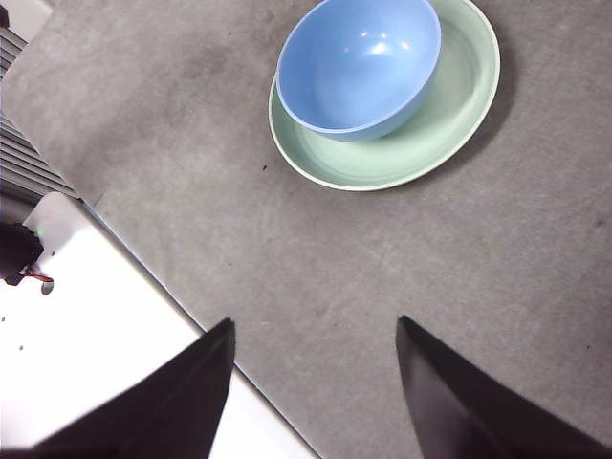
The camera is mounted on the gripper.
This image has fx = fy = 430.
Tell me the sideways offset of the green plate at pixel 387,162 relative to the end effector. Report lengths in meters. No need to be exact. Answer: right: 0.06 m
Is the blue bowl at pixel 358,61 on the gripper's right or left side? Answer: right
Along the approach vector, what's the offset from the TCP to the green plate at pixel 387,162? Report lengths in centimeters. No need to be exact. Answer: 26 cm
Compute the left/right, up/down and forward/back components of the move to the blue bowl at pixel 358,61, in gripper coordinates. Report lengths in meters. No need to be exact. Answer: right: 0.04 m, up: 0.07 m, forward: 0.32 m
